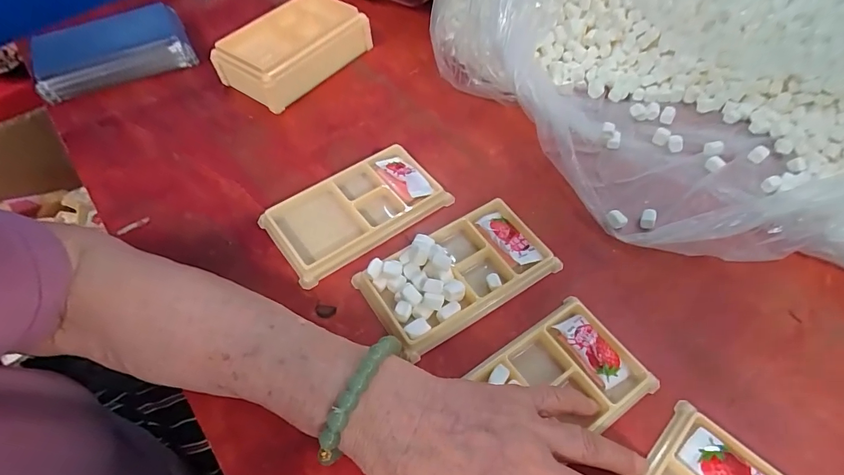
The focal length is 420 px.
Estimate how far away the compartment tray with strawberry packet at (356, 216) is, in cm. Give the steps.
Opposite edges: (282, 253), (423, 167)
True span ≈ 13.2 cm
Span in pixels = √((423 − 282)² + (253 − 167)²) = 165 px
Distance = focal length × true span / span in pixels = 420 × 13.2 / 165 = 33.6 cm
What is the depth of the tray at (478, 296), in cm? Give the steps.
Opposite edges: (381, 324), (530, 229)
True span ≈ 12.8 cm
Span in pixels = √((530 − 381)² + (324 − 229)²) = 177 px
Distance = focal length × true span / span in pixels = 420 × 12.8 / 177 = 30.4 cm
